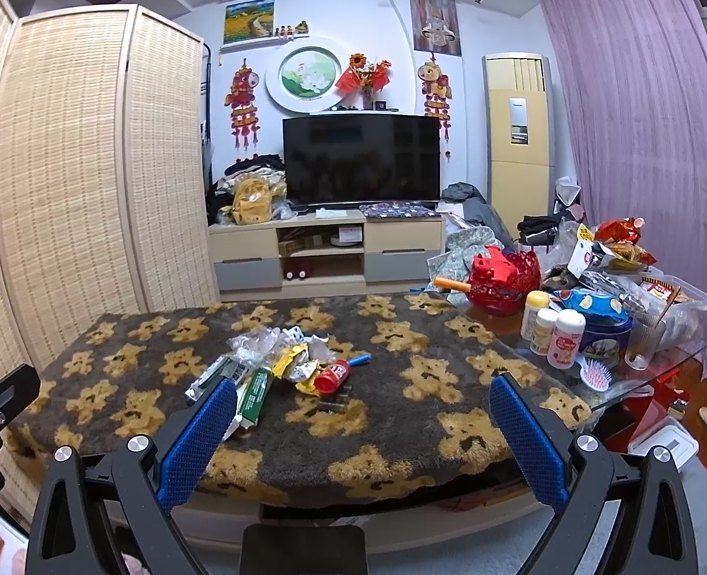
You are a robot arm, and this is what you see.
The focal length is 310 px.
The red cap at <334, 377> is how far from the camera?
~44.0 cm

depth of the spot at <616, 187> relative to the spot at <169, 264>, how much more
~28.1 cm

The spot at <432, 530> is how far from the camera?
~50.3 cm

In this picture, how far from the camera is the spot at <379, 69>?
~181.4 cm

Is the spot at <299, 341> less than 100 cm away from where the picture was taken? Return a boolean.
true

Tell me how far into the scene the spot at <182, 190> sits, measured from the camera.
~108.7 cm

